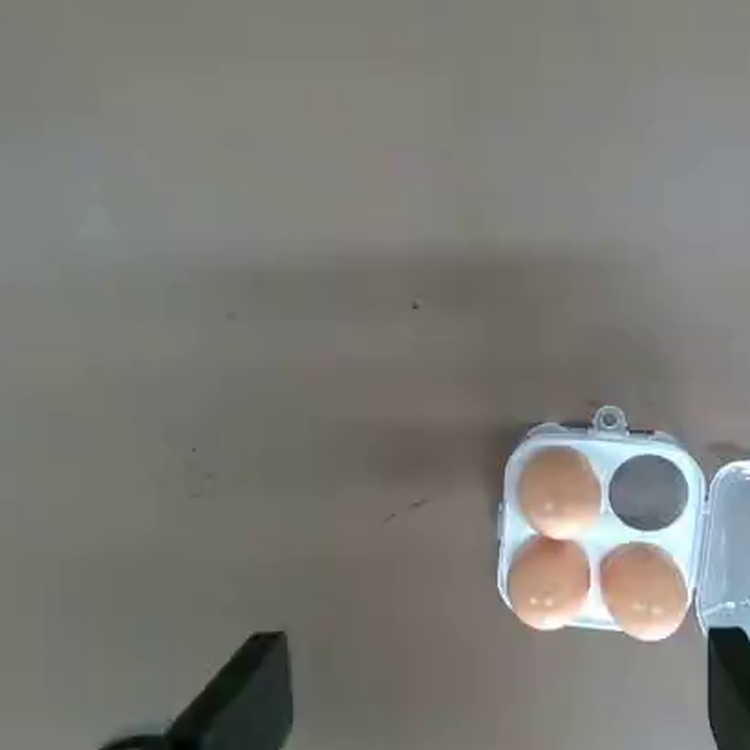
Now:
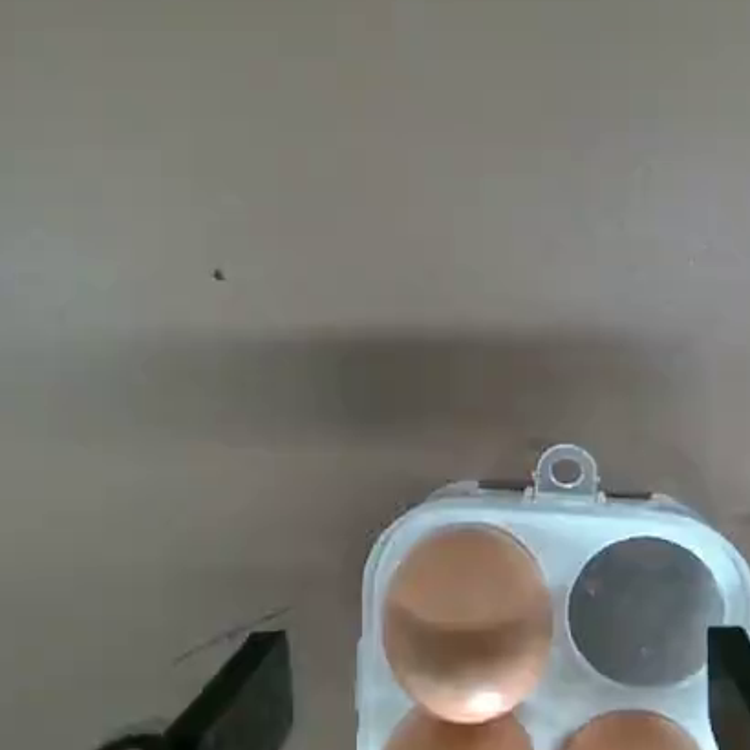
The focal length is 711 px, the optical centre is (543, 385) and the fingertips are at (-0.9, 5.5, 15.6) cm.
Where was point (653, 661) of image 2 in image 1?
[652, 518]
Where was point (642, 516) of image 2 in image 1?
[648, 444]
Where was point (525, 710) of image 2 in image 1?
[586, 538]
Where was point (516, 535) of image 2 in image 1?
[582, 452]
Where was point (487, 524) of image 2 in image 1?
[567, 446]
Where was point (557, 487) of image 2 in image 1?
[604, 428]
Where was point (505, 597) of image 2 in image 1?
[576, 483]
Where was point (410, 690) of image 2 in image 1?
[531, 524]
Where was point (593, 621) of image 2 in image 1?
[621, 496]
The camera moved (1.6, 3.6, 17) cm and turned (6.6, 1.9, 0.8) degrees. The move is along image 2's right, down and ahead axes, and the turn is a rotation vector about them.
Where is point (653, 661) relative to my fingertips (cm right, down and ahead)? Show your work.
Same point in image 1: (652, 518)
Lens distortion: small
Corrected for the turn = (652, 518) rotated by (-6.6, -1.9, -0.8) degrees = (633, 603)
Disparity in y = 603 - 661 = -58 px
Pixels from centre = 603 - 385 = 218 px
Depth = (focal length · move down - pixels from centre · move ahead) / disparity = (711 · 3.6 - 218 · 17) / (-58) = (2559.6 - 3706) / (-58) = -1146.4 / (-58) = 19.8 cm
Right of the camera = (x - centre x) · depth / focal length = (653 - 543) · 19.8 / 711 = 3.1 cm
Down from the camera = (y - centre y) · depth / focal length = (661 - 385) · 19.8 / 711 = 7.7 cm
Offset = (right, down, depth) - fingertips = (3.1, 7.7, 19.8) - (-0.9, 5.5, 15.6) = (4.0, 2.2, 4.2) cm
Is that point where the fingertips would close? no
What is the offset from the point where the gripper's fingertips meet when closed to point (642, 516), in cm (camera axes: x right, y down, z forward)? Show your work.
Same point in image 1: (648, 444)
Lens distortion: small, but there's too little parallax to triangulate reliably
Estimated depth ≈ 18.5 cm
Right of the camera = (x - centre x) · depth / focal length = (642 - 543) · 18.5 / 711 = 2.6 cm
Down from the camera = (y - centre y) · depth / focal length = (516 - 385) · 18.5 / 711 = 3.4 cm
Offset = (right, down, depth) - fingertips = (2.6, 3.4, 18.5) - (-0.9, 5.5, 15.6) = (3.5, -2.1, 2.9) cm
Is that point where the fingertips would close? no
